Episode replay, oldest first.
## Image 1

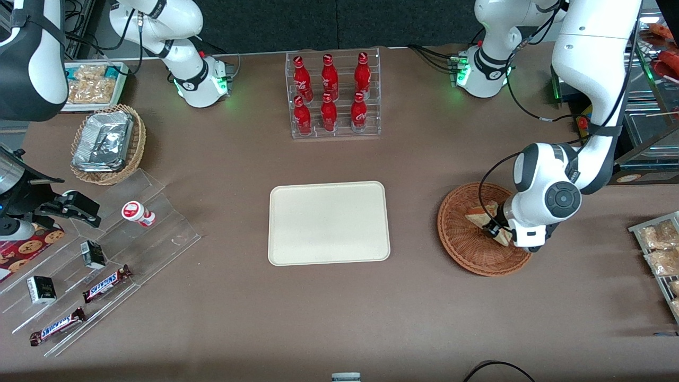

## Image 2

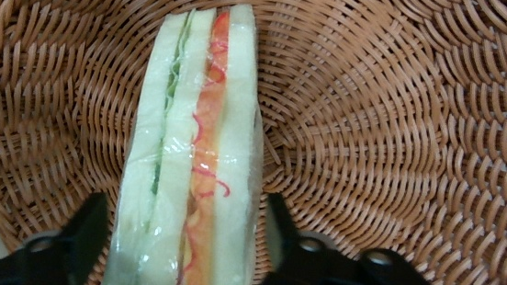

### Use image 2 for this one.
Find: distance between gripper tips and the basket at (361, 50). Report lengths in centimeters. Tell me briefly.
It's 11.5 centimeters.

